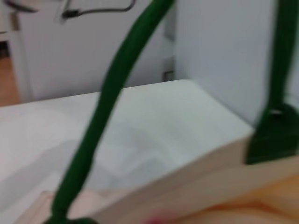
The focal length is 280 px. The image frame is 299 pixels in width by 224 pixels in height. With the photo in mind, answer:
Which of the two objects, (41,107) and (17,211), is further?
(41,107)

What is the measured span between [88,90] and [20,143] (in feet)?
0.84

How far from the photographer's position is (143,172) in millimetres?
439

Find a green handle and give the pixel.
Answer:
(108,112)

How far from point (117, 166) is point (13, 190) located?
150mm

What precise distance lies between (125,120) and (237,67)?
26.6 centimetres

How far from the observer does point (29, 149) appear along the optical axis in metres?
0.49

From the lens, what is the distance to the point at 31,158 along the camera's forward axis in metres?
0.47

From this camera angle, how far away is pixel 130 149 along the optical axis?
0.49 metres

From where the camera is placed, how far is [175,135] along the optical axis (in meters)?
0.52

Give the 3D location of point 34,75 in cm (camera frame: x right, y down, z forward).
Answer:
(-27.0, -8.4, 64.9)

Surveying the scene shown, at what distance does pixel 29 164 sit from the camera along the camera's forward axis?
0.45 meters

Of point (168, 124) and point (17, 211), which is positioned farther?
point (168, 124)

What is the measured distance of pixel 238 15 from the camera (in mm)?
583

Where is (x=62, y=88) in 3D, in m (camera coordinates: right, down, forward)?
(-0.219, -0.059, 0.692)

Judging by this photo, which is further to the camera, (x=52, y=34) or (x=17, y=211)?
(x=52, y=34)

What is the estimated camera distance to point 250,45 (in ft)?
1.84

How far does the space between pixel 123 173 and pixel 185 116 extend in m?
0.20
